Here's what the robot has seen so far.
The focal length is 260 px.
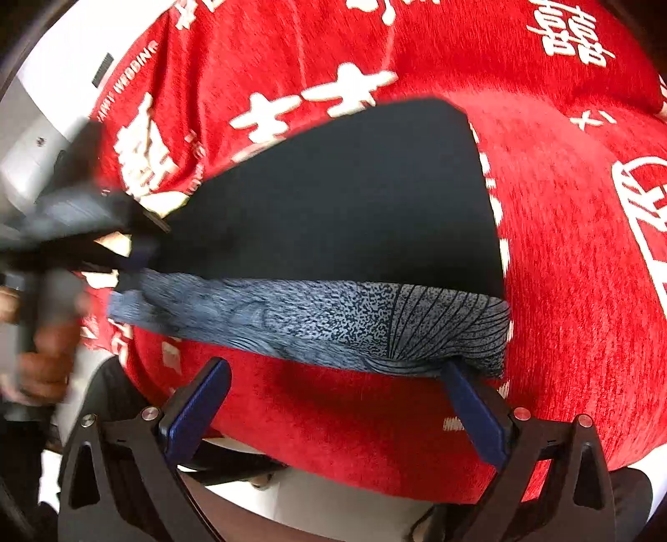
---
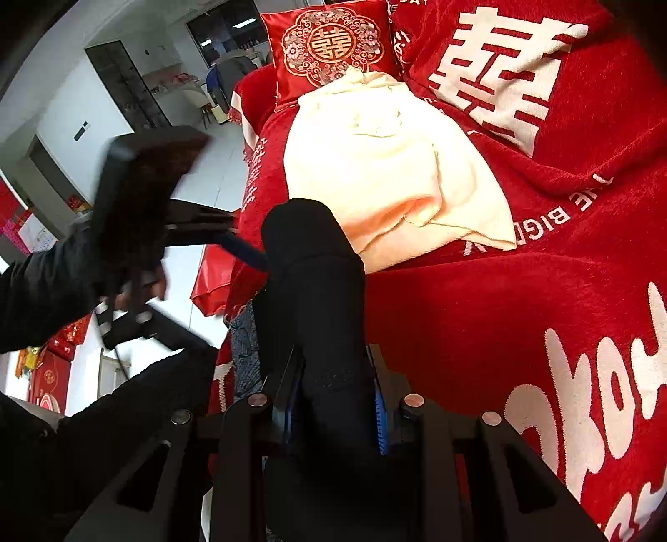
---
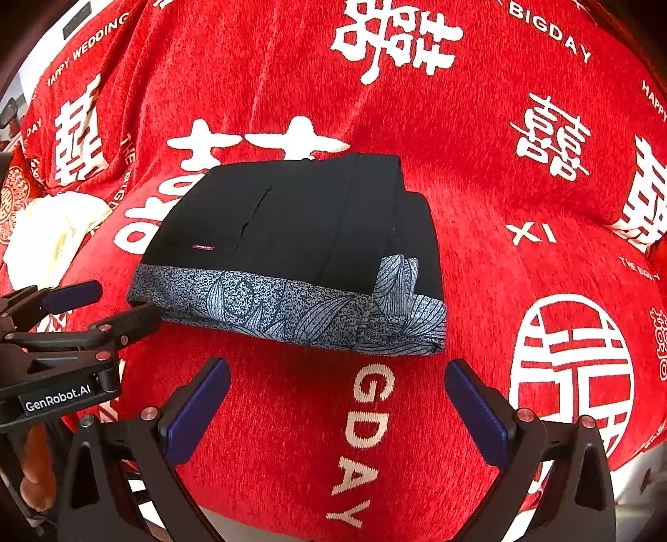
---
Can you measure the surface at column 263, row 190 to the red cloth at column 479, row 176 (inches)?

14.1 inches.

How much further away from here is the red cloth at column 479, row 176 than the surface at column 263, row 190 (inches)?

5.1 inches.

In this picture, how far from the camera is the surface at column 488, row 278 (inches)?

10.4 inches.

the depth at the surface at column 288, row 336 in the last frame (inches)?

6.8 inches.

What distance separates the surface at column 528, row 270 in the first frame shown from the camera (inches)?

4.5 inches.

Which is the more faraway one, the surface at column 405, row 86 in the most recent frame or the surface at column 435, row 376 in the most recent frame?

The surface at column 405, row 86 in the most recent frame.

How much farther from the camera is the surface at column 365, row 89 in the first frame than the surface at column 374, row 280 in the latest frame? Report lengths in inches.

6.3 inches.

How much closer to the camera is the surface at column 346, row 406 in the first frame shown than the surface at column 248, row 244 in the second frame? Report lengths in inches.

2.7 inches.

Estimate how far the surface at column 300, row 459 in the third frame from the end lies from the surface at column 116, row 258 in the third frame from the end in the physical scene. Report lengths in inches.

8.7 inches.

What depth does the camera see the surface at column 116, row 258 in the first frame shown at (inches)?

6.3 inches.

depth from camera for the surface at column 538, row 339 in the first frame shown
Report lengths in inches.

3.9 inches.

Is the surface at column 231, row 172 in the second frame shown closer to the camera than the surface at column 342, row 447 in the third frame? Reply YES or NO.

NO.

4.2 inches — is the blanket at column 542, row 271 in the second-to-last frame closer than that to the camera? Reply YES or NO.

NO.

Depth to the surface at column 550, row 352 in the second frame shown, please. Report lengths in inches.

6.5 inches.

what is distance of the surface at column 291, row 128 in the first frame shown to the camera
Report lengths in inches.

16.3 inches.

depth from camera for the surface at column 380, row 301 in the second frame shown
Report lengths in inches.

9.5 inches.

